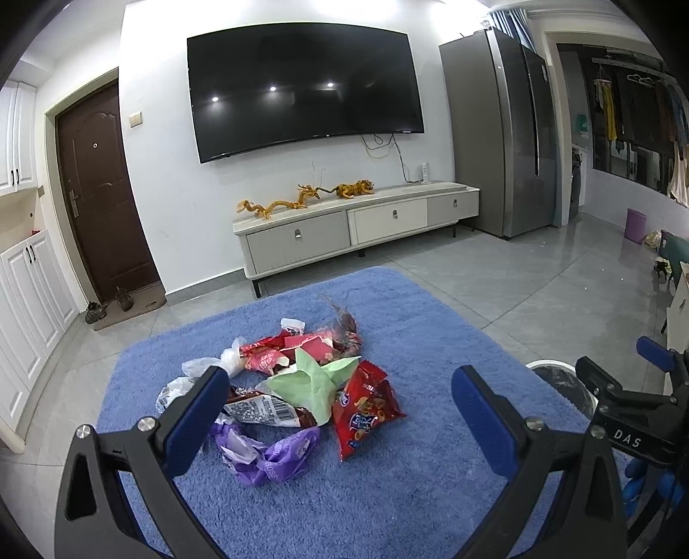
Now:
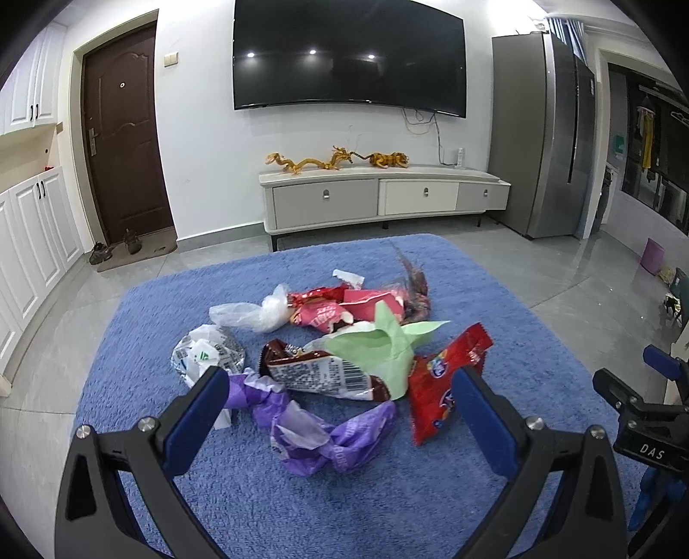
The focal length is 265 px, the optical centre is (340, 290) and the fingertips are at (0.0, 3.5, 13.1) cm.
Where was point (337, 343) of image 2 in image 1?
[276, 383]
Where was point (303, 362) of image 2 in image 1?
[244, 400]
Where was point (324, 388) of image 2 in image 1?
[263, 419]
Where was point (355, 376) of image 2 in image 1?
[282, 408]
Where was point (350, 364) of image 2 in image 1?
[278, 400]
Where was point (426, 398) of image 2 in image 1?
[340, 423]
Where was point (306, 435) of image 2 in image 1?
[243, 454]
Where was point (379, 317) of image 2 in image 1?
[298, 360]
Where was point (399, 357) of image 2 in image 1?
[319, 391]
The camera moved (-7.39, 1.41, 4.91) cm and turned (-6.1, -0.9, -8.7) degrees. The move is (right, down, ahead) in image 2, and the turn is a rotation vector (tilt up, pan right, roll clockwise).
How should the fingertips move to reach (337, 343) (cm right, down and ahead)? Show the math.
Match in image 1: (276, 383)
Lens distortion: too large to triangulate
Estimated depth ≈ 21.7 cm
Right of the camera ≈ -0.2 cm
Down from the camera ≈ 4.5 cm
Offset = (right, down, depth) - fingertips = (-0.2, 4.5, 21.7) - (0.0, 3.5, 13.1) = (-0.2, 1.0, 8.6) cm
Would the fingertips close on that exact spot? no
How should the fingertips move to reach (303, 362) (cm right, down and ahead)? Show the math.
Match in image 1: (244, 400)
Lens distortion: too large to triangulate
Estimated depth ≈ 18.4 cm
Right of the camera ≈ -2.7 cm
Down from the camera ≈ 5.2 cm
Offset = (right, down, depth) - fingertips = (-2.7, 5.2, 18.4) - (0.0, 3.5, 13.1) = (-2.7, 1.7, 5.3) cm
Would the fingertips close on that exact spot? no
